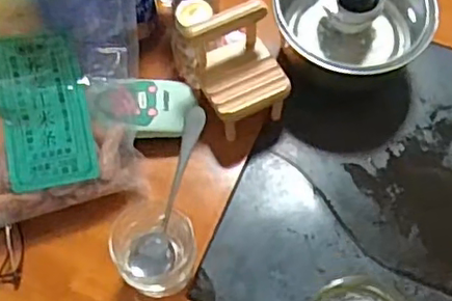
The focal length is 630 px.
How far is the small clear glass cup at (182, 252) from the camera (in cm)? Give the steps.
Opposite edges: (152, 201), (152, 297)
Physical size ~ 8.4 cm
Apparent size = 297 - 201 = 96 px
Distance from the camera = focal length * physical size / apparent size = 630 * 8.4 / 96 = 55.1 cm
